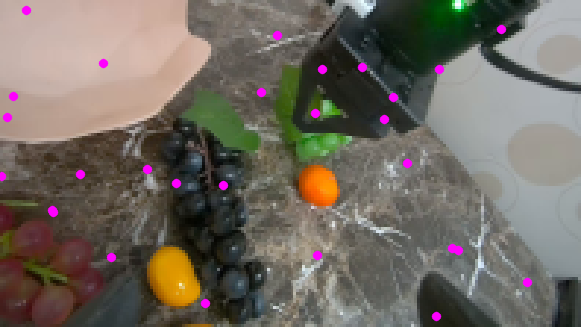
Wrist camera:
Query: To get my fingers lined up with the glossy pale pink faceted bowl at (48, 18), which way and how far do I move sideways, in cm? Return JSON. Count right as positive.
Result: {"right_cm": -20.9}
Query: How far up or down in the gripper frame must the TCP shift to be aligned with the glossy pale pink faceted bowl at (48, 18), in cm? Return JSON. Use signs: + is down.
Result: {"down_cm": -5.3}
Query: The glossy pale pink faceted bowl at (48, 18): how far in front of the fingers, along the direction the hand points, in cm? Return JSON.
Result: {"value_cm": 22.1}
